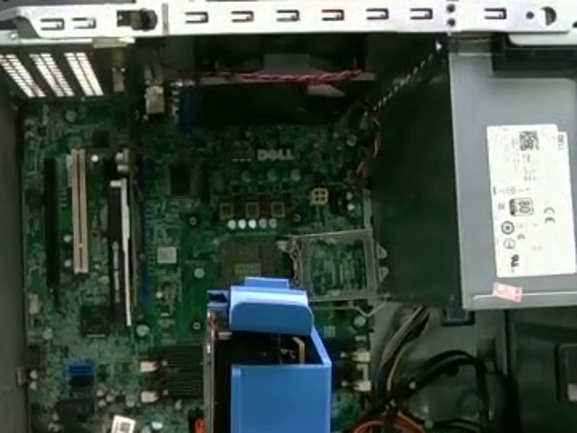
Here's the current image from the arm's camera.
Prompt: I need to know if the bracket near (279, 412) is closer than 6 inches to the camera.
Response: Yep

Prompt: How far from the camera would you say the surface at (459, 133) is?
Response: 13.3 inches

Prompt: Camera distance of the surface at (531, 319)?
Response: 18.1 inches

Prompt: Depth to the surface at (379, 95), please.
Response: 17.6 inches

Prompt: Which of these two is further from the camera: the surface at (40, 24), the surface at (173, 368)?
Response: The surface at (173, 368)

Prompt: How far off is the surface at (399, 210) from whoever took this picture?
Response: 16.4 inches

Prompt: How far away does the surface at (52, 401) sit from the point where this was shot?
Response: 16.5 inches

